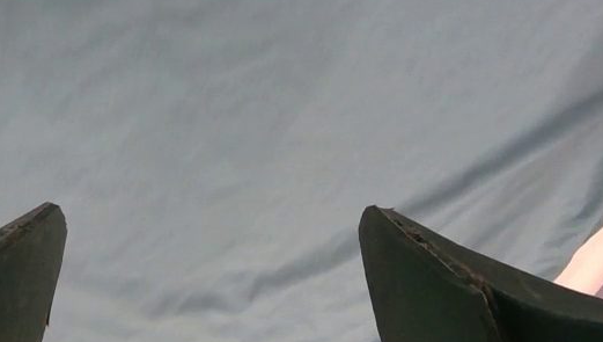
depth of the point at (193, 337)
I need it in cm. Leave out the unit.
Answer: 36.0
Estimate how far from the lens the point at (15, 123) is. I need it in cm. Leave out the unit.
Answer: 20.9
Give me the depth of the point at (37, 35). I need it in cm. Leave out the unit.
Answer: 19.5
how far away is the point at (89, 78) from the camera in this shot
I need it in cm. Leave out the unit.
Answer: 21.8
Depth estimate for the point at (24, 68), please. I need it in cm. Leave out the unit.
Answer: 19.9
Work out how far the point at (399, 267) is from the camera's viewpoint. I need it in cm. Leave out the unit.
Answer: 12.2
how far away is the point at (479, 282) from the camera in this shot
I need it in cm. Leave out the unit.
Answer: 9.1
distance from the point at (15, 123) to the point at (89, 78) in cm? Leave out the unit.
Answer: 3.9
